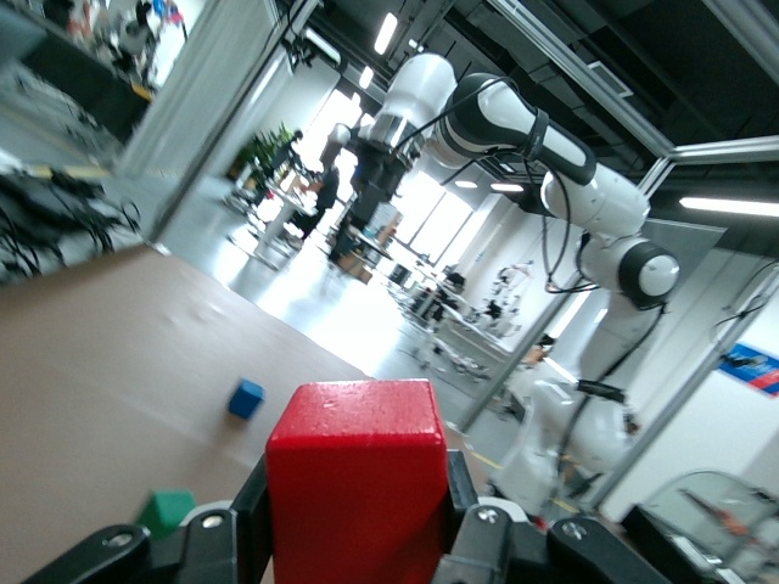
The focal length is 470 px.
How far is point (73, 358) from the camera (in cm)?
74.6
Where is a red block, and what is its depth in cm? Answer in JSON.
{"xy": [356, 453], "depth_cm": 12.8}
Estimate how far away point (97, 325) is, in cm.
87.3
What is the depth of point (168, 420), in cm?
76.1
